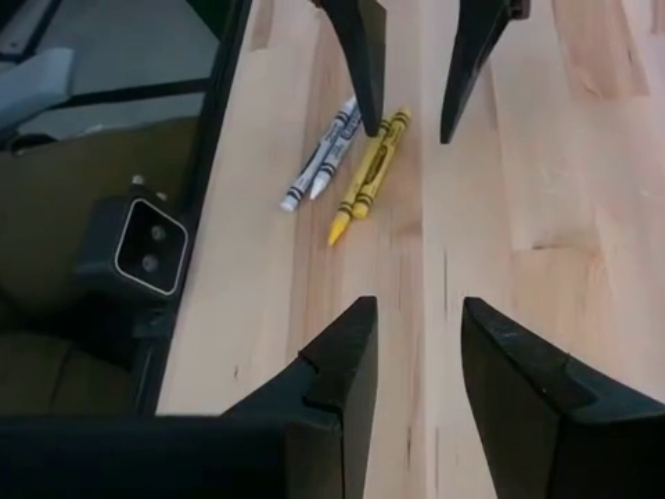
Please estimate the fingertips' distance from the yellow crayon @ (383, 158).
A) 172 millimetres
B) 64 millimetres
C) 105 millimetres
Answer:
A) 172 millimetres
